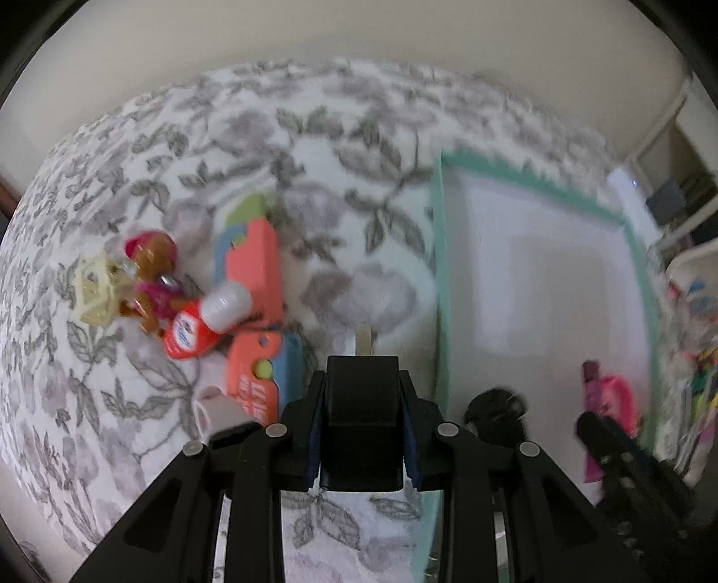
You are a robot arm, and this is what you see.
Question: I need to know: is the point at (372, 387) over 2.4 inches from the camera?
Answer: yes

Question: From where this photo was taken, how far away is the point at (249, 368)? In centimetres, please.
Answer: 13.2 centimetres

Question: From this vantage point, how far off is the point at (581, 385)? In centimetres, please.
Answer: 15.1 centimetres

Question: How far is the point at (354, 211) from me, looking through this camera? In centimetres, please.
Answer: 18.4 centimetres

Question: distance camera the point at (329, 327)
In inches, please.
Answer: 6.3 inches

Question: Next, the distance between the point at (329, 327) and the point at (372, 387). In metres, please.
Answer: 0.064 metres

